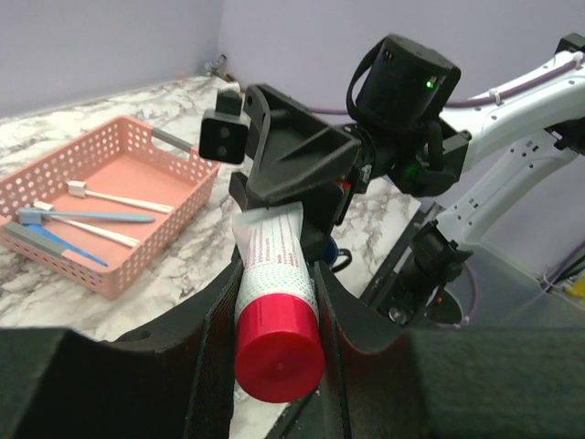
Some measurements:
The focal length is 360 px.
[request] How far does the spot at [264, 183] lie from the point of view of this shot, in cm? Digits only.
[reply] 18.5
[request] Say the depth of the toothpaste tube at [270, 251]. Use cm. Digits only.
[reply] 13.8
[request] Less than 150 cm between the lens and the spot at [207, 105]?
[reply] yes
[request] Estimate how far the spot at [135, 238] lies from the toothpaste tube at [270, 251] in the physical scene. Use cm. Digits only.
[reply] 48.6
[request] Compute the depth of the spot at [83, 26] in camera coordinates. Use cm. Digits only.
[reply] 69.9
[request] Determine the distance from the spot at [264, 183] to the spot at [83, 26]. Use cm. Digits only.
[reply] 75.1
